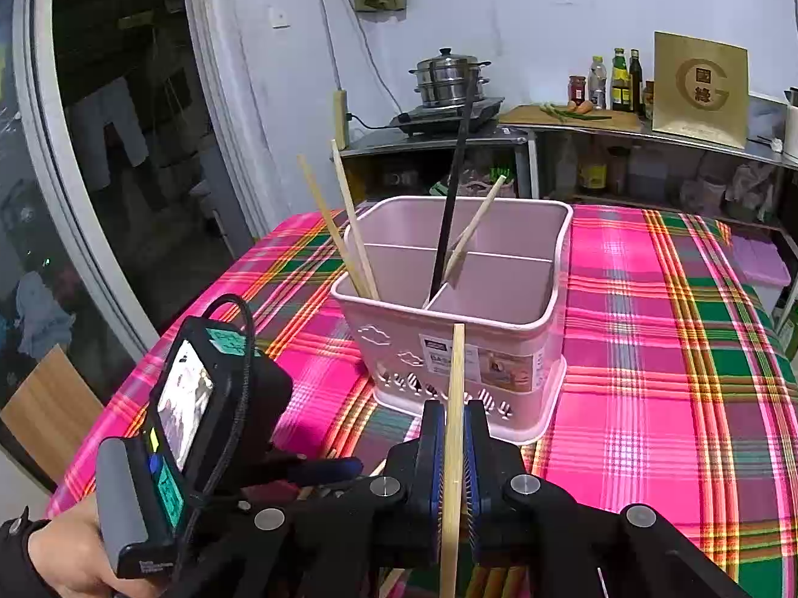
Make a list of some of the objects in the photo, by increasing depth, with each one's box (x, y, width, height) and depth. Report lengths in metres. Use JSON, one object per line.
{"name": "purple plastic storage box", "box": [331, 196, 242, 248], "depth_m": 0.233}
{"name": "gold paper bag", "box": [653, 32, 95, 116], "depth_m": 0.706}
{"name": "purple plastic storage box", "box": [732, 234, 59, 82], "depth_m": 0.973}
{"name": "dark glass bottle", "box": [629, 49, 16, 69], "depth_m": 1.030}
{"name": "wooden cutting board", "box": [497, 105, 146, 28], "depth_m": 1.063}
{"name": "green bottle", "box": [610, 47, 22, 64], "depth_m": 1.099}
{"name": "clear plastic bottle", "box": [588, 56, 19, 52], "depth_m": 1.130}

